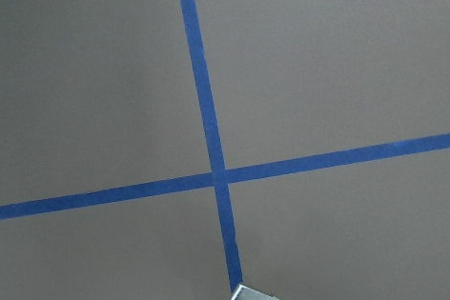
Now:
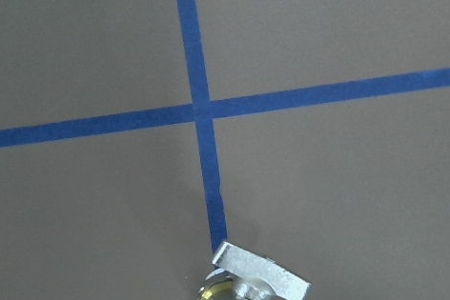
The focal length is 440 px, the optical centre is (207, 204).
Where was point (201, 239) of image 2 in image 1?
[221, 279]
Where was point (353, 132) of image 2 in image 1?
[340, 191]
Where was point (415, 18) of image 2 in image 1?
[385, 102]
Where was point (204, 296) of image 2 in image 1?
out of view
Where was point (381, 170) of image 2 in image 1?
[365, 221]
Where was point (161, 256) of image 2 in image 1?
[189, 294]
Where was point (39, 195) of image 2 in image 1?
[91, 247]
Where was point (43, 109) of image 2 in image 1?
[94, 179]
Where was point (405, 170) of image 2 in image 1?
[384, 220]
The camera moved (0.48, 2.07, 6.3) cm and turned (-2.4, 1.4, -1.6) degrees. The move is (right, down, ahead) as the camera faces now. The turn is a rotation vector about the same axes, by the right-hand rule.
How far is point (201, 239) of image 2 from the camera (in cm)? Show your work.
In image 1: (221, 279)
Lens distortion: small
Corrected for the turn = (221, 279) rotated by (2.4, -1.4, 1.6) degrees = (208, 260)
Parallax in y = 260 - 239 = 21 px
Pixels from centre = 260 - 204 = 56 px
Depth = (focal length × move down - pixels from centre × move ahead) / parallax = (440 × 2.07 - 56 × 6.3) / 21 = (910.8 - 352.8) / 21 = 558 / 21 = 26.6 cm
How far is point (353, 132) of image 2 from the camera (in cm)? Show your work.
In image 1: (340, 191)
Lens distortion: small
Corrected for the turn = (340, 191) rotated by (2.4, -1.4, 1.6) degrees = (329, 176)
Parallax in y = 176 - 132 = 44 px
Pixels from centre = 176 - 204 = -28 px
Depth = (focal length × move down - pixels from centre × move ahead) / parallax = (440 × 2.07 - (-28) × 6.3) / 44 = (910.8 - (-176.4)) / 44 = 1087.2 / 44 = 24.7 cm
